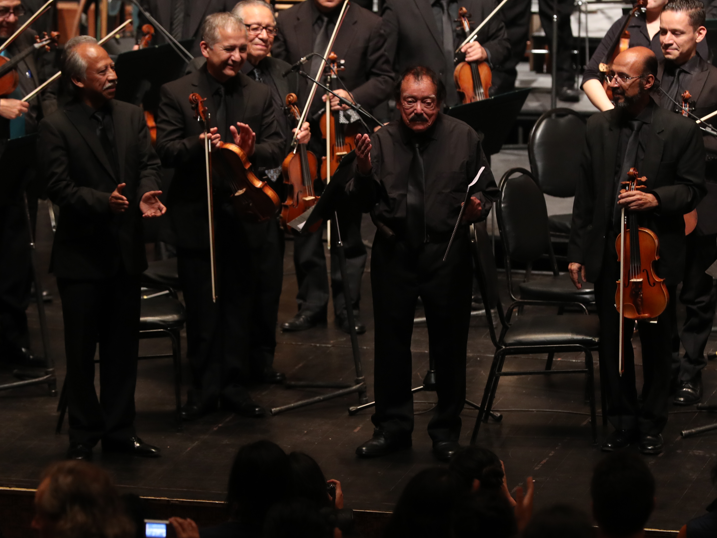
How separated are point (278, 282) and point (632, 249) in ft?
8.87

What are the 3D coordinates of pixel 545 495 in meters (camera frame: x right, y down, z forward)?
(0.67, 0.81, 10.06)

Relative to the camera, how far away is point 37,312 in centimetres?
1515

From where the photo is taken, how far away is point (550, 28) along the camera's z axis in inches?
723

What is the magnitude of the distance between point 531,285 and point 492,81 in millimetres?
3081

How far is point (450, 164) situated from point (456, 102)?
4138 mm

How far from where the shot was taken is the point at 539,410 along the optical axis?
12073mm

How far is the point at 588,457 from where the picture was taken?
10.9 metres

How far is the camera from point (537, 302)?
12.2 m

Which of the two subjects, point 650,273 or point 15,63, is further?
point 15,63

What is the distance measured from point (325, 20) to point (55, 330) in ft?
6.97

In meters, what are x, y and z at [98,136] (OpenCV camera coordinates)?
(-0.99, -0.50, 10.70)

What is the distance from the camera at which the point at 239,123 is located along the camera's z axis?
440 inches

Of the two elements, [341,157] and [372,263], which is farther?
[341,157]

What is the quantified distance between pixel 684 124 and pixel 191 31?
5.03 meters

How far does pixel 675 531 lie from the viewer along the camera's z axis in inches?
368

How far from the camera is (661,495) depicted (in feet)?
32.9

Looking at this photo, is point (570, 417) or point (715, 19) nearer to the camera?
point (570, 417)

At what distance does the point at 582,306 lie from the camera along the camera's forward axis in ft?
42.1

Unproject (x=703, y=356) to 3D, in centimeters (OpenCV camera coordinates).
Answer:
(153, 39, 1247)

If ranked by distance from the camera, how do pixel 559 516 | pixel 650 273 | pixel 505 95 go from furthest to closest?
pixel 505 95
pixel 650 273
pixel 559 516

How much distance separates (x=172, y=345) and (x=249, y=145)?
102 centimetres

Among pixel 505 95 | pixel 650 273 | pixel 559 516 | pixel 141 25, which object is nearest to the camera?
pixel 559 516
